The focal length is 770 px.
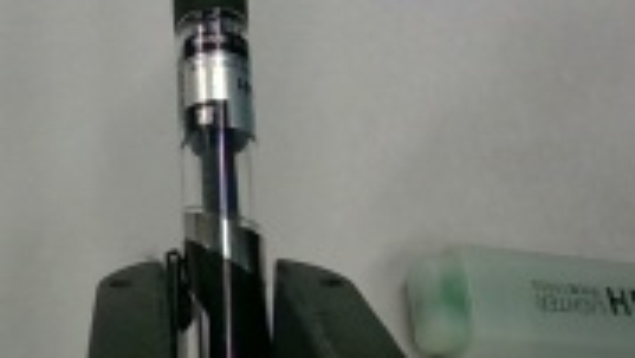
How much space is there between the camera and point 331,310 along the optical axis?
8.7 cm

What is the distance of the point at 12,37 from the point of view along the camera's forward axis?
6.88 inches

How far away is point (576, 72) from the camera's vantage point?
23.4cm

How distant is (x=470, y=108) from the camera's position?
8.38 inches

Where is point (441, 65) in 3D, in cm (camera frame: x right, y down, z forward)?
(3.1, -2.9, 21.8)

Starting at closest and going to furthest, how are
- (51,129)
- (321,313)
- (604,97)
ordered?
(321,313) → (51,129) → (604,97)

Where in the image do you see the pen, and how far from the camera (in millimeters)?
(218, 168), 95 millimeters

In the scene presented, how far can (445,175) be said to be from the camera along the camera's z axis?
198mm

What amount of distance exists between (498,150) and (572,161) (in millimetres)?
21

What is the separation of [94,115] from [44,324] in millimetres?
52

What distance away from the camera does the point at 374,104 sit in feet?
0.66

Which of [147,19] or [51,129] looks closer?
[51,129]

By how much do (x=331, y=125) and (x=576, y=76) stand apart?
0.08 m

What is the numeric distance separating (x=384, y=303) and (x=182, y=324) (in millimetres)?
88

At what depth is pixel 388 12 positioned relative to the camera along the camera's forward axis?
22.2cm

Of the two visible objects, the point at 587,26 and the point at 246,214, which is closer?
the point at 246,214

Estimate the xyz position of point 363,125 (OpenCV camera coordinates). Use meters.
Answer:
(0.010, -0.012, 0.197)

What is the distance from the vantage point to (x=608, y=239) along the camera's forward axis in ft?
0.67
